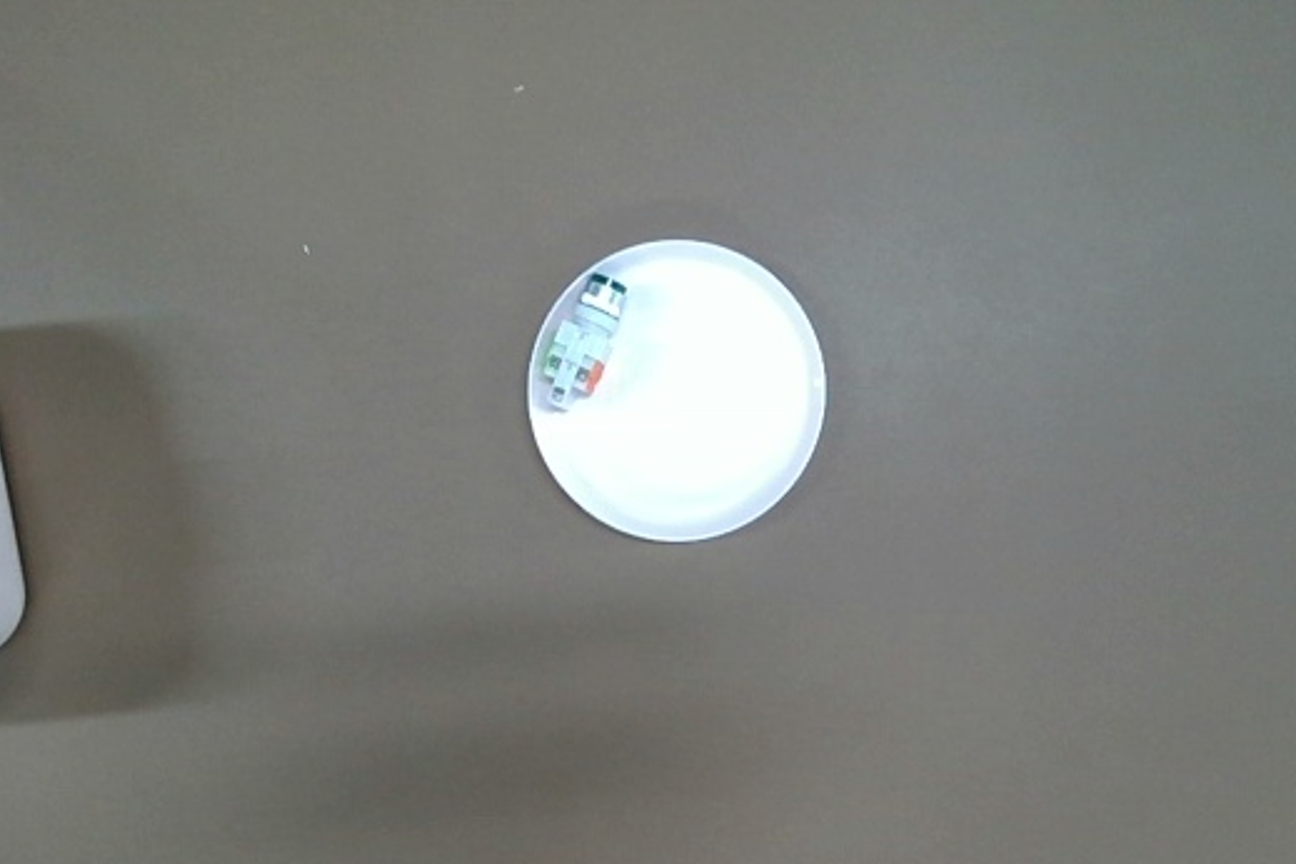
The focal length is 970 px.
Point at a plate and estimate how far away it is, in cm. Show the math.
Pixel: (700, 425)
Edges: (676, 240), (676, 540)
Apparent span = 540 - 240 = 300 px
Actual span: about 18.5 cm
Depth = focal length * actual span / apparent span = 970 * 18.5 / 300 = 59.8 cm
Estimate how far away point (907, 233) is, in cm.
59.8
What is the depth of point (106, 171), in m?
0.607
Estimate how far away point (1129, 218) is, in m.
0.593
